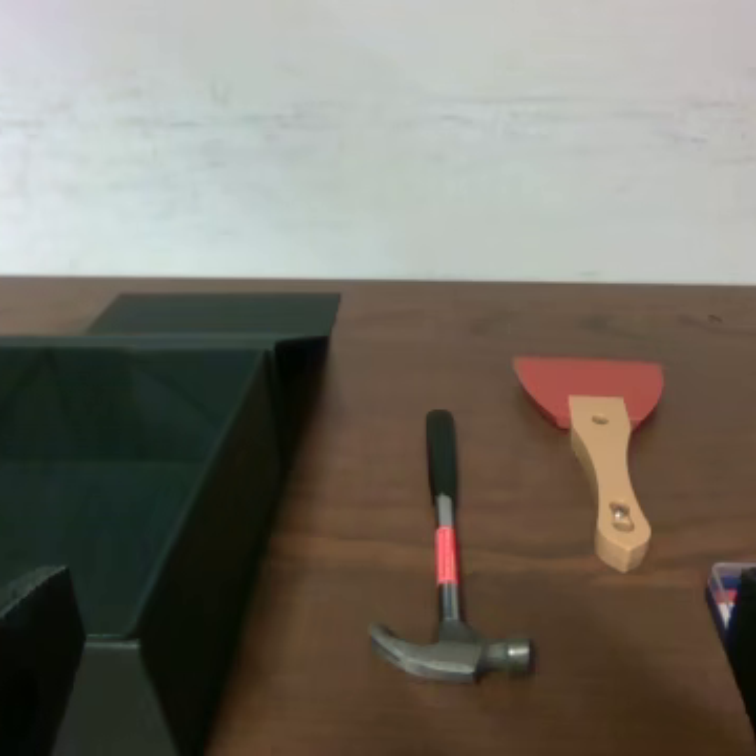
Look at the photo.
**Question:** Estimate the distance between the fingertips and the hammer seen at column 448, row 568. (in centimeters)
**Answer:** about 22.5 cm

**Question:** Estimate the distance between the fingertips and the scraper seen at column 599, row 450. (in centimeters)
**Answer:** about 29.6 cm

